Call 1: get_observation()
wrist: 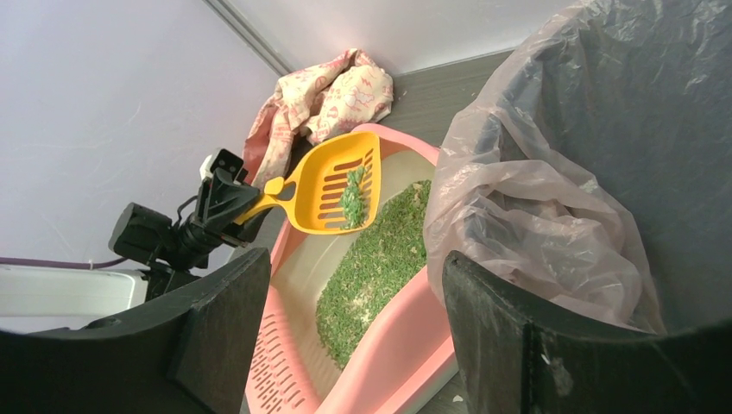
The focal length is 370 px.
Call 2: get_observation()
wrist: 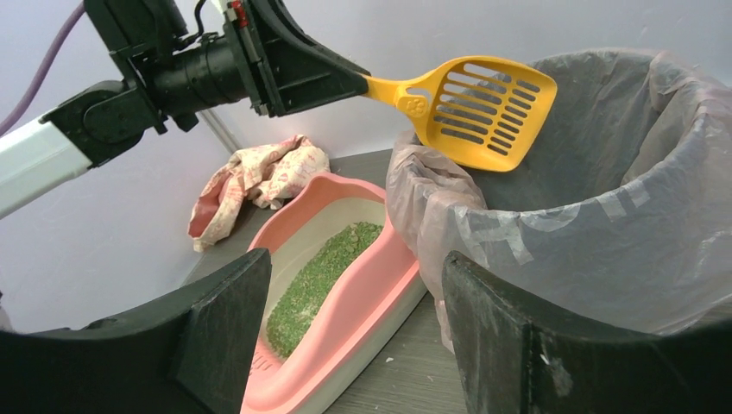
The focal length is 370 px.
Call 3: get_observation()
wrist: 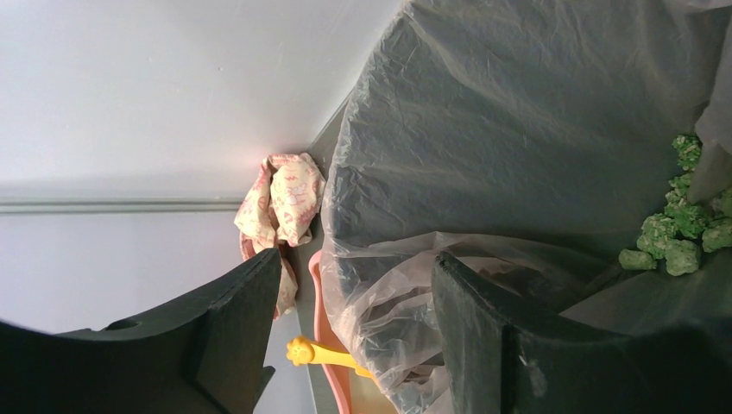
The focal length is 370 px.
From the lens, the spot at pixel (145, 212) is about 93.0 centimeters away.
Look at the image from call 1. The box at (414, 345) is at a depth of 31.2 centimeters.
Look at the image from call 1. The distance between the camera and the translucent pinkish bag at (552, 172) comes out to 15.6 centimeters.
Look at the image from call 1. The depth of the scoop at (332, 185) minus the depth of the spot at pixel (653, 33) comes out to 23.1 centimeters.
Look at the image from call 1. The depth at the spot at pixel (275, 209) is 80.3 centimeters.
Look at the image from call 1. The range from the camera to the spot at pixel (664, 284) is 20.7 centimeters.
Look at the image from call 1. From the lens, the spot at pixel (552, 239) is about 15.4 centimeters away.
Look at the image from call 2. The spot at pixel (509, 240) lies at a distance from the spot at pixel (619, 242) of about 6.5 centimeters.
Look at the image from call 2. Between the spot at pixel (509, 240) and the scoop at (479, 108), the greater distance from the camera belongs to the scoop at (479, 108).
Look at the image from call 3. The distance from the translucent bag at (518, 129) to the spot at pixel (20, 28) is 61.5 centimeters.
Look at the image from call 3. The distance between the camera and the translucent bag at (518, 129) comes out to 24.1 centimeters.
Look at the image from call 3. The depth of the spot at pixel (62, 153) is 70.1 centimeters.
